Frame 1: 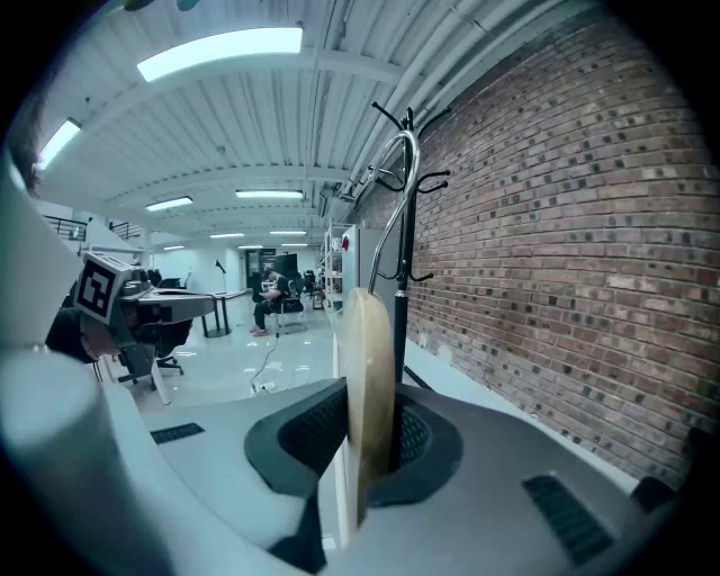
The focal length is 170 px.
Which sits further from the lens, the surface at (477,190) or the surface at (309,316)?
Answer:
Checking the surface at (309,316) against the surface at (477,190), the farther from the camera turns out to be the surface at (309,316).
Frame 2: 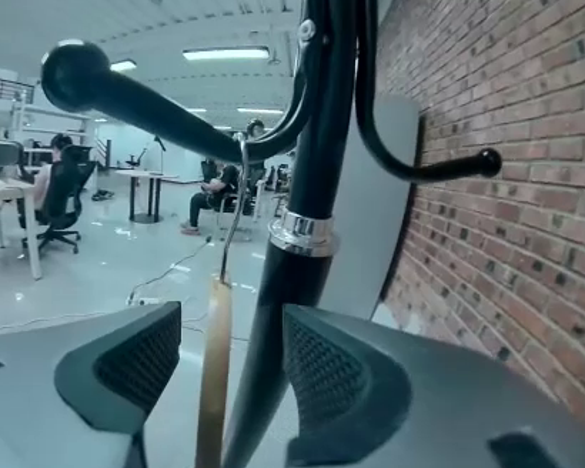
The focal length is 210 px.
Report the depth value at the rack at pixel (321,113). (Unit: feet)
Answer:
Measured from the camera, the rack at pixel (321,113) is 0.4 feet away.
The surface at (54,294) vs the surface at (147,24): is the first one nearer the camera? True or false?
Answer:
true
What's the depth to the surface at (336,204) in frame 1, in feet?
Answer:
The surface at (336,204) in frame 1 lies at roughly 11.5 feet from the camera.
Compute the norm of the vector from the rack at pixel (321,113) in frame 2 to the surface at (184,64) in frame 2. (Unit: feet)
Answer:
The rack at pixel (321,113) in frame 2 and the surface at (184,64) in frame 2 sit about 14.9 feet from each other.
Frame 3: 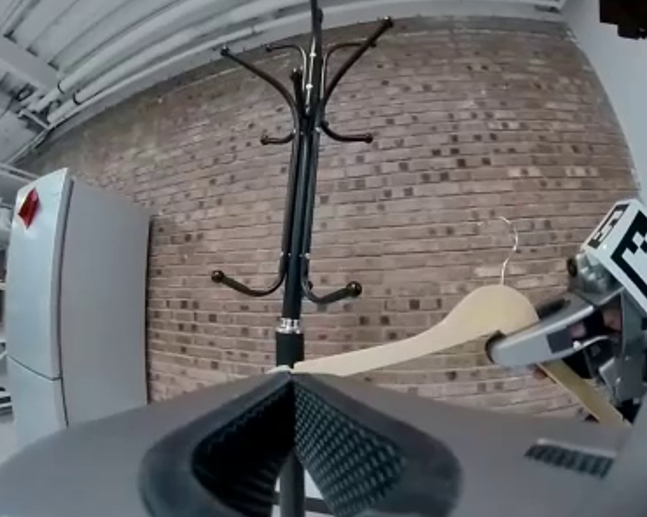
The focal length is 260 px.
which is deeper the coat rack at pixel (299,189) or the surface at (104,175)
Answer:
Ranking the coat rack at pixel (299,189) and the surface at (104,175) by depth, the farther comes out as the surface at (104,175).
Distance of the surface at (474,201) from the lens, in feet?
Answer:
Along the camera's viewing axis, the surface at (474,201) is 3.5 feet out.
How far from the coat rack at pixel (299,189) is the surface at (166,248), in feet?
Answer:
The coat rack at pixel (299,189) lies at a distance from the surface at (166,248) of about 3.8 feet.
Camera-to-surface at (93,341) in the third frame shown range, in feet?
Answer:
The surface at (93,341) in the third frame shown is at a depth of 2.9 feet.
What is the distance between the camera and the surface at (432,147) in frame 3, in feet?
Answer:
The surface at (432,147) in frame 3 appears at a camera distance of 3.7 feet.
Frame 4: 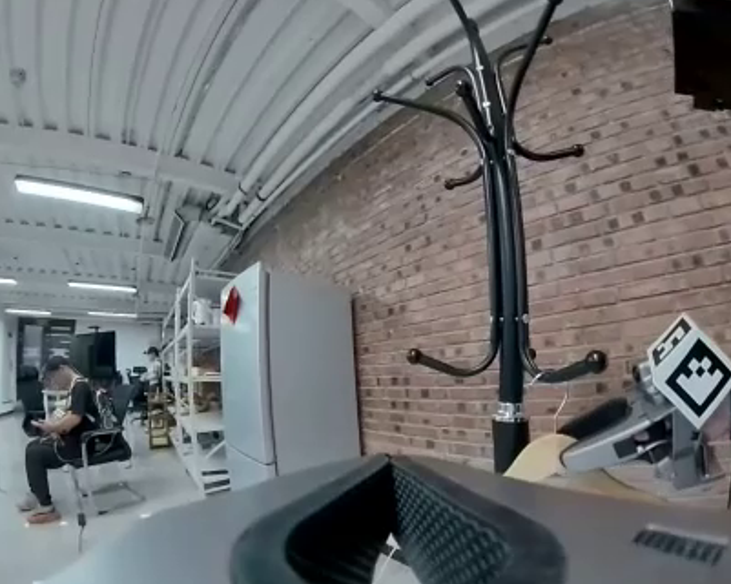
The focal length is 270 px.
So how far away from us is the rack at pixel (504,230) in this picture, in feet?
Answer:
The z-distance from the camera to the rack at pixel (504,230) is 1.1 feet.
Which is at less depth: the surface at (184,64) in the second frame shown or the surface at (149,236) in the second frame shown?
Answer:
Between the surface at (184,64) in the second frame shown and the surface at (149,236) in the second frame shown, the lens is nearest to the surface at (149,236) in the second frame shown.
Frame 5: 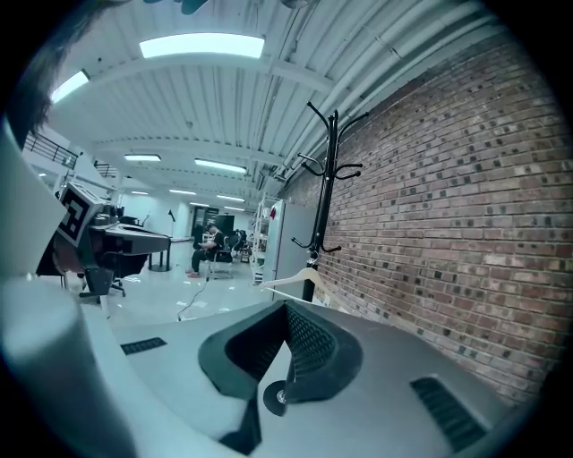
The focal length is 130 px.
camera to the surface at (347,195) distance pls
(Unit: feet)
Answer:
The camera depth at the surface at (347,195) is 4.5 feet.
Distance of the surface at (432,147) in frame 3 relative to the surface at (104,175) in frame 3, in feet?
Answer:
Going straight from the surface at (104,175) in frame 3 to the surface at (432,147) in frame 3 covers 7.0 feet.
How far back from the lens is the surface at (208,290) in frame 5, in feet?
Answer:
In camera coordinates, the surface at (208,290) in frame 5 has a depth of 6.7 feet.
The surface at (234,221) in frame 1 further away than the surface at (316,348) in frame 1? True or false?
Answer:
true
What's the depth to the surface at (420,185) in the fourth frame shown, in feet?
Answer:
The camera is separated from the surface at (420,185) in the fourth frame shown by 4.6 feet.
